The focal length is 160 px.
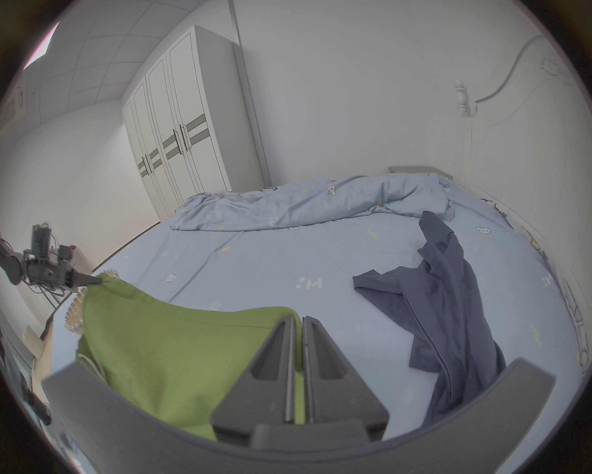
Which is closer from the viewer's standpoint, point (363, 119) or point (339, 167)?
point (363, 119)

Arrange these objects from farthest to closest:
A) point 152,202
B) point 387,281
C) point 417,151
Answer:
point 152,202 → point 417,151 → point 387,281

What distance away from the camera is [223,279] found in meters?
0.358

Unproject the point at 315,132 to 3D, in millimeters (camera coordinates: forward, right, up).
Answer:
(1210, 167, 888)

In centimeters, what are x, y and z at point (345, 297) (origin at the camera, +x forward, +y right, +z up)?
(26.1, 8.7, -10.5)

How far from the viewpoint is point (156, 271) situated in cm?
43.4

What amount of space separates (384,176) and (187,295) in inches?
28.58

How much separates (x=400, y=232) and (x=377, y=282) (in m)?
0.226

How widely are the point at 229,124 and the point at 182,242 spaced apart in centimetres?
105.2

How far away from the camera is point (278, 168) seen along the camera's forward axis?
1.489 meters

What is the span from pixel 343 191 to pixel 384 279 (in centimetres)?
38.0

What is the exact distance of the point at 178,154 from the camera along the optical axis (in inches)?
45.30

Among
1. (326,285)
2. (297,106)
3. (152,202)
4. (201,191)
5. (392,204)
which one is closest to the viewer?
(326,285)

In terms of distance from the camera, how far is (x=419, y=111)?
841mm

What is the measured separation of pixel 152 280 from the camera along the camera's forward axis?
0.394m

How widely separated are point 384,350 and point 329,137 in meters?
1.435

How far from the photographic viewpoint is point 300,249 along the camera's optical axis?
0.411 meters

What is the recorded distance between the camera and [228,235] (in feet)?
1.846

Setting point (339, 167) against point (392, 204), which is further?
point (339, 167)

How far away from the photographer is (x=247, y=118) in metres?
1.261

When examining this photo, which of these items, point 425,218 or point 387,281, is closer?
point 387,281

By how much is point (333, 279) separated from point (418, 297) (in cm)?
15.5

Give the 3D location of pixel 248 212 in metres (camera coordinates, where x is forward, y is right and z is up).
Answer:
(0.620, -0.189, 0.101)
